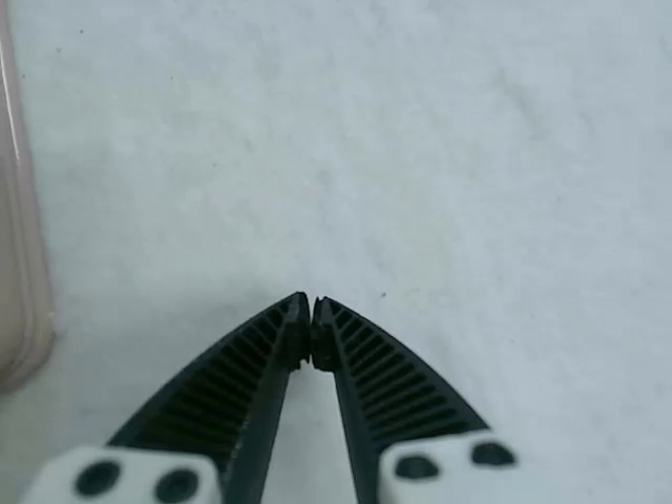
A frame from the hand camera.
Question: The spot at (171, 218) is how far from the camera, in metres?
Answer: about 0.161 meters

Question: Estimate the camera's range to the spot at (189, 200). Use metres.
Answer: about 0.162 meters

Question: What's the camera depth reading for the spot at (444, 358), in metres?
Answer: about 0.159 meters

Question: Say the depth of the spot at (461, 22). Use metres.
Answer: about 0.173 meters

